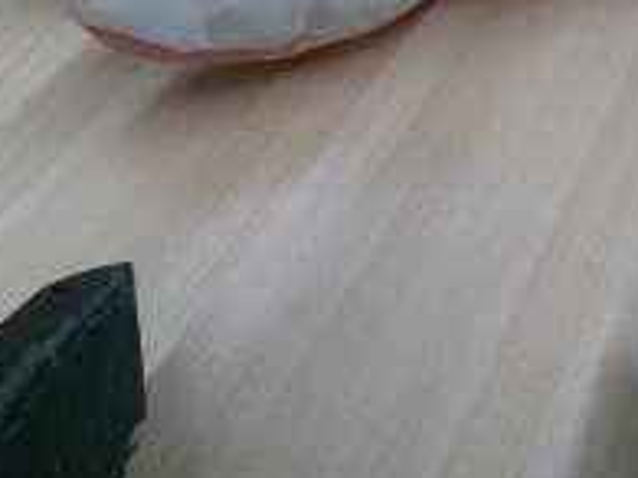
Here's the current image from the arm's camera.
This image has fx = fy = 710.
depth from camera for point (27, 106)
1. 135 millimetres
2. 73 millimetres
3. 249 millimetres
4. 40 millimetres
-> 1
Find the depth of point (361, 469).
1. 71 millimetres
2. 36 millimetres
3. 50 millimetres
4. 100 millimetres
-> 4
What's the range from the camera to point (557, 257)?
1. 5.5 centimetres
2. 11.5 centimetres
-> 2
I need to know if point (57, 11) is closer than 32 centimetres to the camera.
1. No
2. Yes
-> 2
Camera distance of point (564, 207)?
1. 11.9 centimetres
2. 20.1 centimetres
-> 1
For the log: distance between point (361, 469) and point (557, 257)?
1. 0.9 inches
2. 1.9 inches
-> 2
